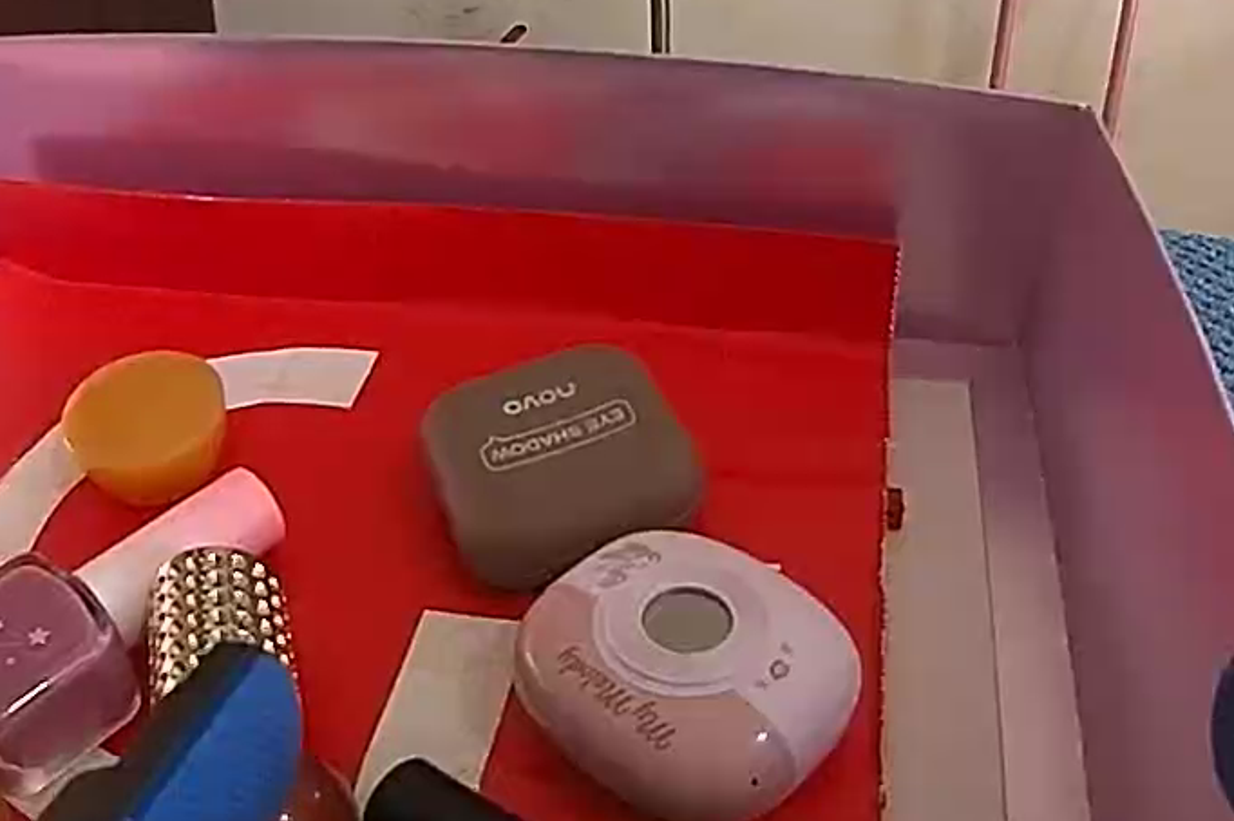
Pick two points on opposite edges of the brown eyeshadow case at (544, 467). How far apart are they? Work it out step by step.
Real size ~ 4.7 cm
Opposite edges: (443, 512), (672, 412)
Apparent size = sqrt((672 - 443)**2 + (512 - 412)**2) = 250 px
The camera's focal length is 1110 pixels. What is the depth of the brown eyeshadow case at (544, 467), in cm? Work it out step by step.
Depth = focal length * real size / apparent size = 1110 * 4.7 / 250 = 20.9 cm
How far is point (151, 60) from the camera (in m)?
0.249
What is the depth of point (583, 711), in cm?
15.4
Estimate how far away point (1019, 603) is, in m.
0.207
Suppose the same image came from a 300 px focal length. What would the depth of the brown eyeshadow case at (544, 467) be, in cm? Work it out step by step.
Depth = focal length * real size / apparent size = 300 * 4.7 / 250 = 5.6 cm
